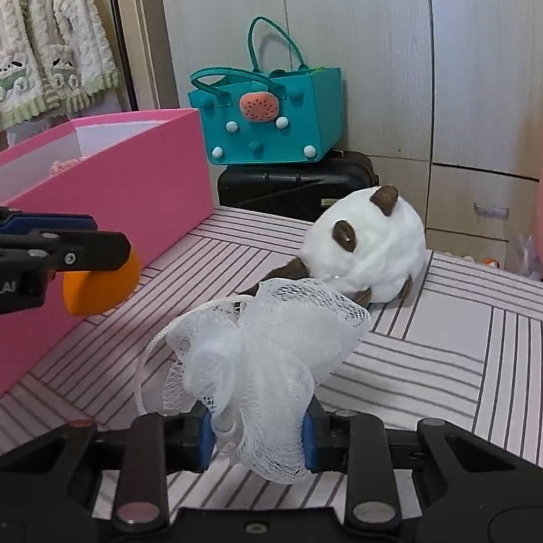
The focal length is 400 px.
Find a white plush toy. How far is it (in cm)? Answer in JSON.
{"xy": [363, 247], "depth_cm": 22.9}
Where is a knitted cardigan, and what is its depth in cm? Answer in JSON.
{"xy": [26, 44], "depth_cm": 83.2}
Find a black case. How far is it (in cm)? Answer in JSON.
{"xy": [300, 192], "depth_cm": 84.4}
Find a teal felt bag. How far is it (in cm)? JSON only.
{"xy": [276, 117], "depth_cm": 78.2}
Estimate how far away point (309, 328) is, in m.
0.13
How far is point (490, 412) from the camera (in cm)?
18.6
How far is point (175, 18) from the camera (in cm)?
87.4
